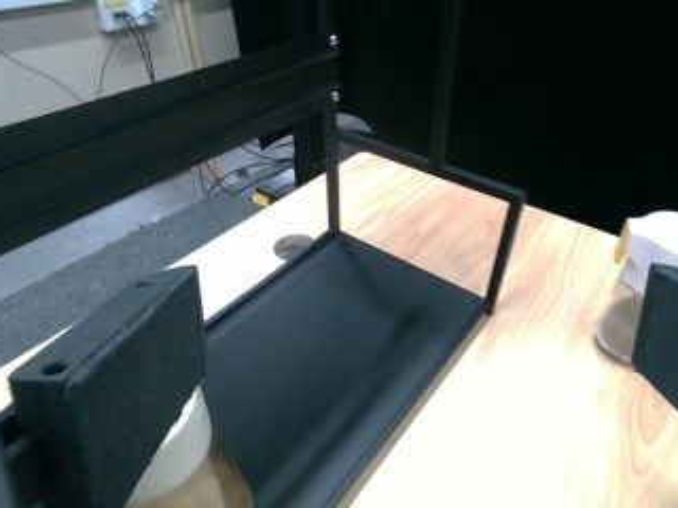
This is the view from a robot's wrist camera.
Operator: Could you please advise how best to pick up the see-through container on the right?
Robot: Grip its sides gently and keep it upright
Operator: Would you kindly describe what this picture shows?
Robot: A robot's black gripper fingers are over a light wooden table with a black tray-like rack and two see-through containers with white tops.
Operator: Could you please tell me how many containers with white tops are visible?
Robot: Two
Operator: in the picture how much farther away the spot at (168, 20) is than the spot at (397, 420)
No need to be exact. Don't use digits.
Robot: one hundred ten centimetres
